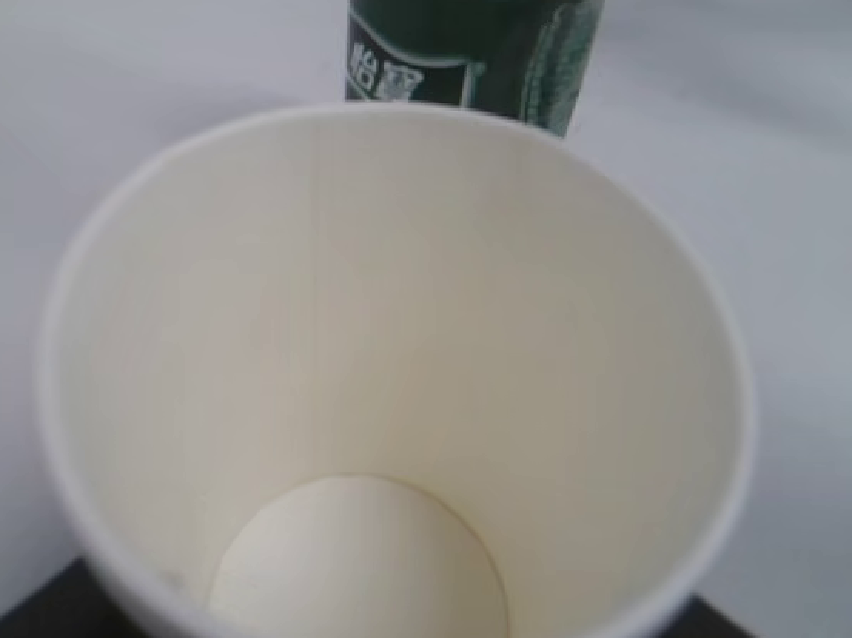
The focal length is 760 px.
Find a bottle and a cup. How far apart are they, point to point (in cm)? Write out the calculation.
Bottle: at (501, 47), depth ≈ 16.6 cm
Cup: at (401, 495), depth ≈ 16.0 cm
Offset in the image plane ≈ 9.9 cm
Depth offset = 16.6 − 16.0 = 0.6 cm
Straight-line distance = √(offset in the image plane² + depth offset²) = √(9.9² + 0.6²) = 9.9 cm
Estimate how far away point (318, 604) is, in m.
0.141
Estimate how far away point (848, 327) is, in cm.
20.1
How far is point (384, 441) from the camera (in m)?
0.159
